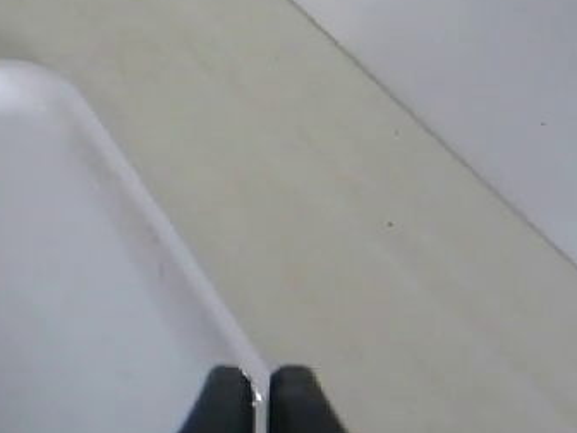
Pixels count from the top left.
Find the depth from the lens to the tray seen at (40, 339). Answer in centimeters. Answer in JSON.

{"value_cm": 28.2}

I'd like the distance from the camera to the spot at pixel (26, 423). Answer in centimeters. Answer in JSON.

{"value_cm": 26.9}

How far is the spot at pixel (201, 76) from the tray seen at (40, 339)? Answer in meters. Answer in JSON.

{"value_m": 0.128}

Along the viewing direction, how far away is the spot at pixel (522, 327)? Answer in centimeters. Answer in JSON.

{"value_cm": 33.3}

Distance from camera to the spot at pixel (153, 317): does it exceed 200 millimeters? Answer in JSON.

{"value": true}

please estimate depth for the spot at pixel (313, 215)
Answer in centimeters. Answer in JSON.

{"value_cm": 33.2}

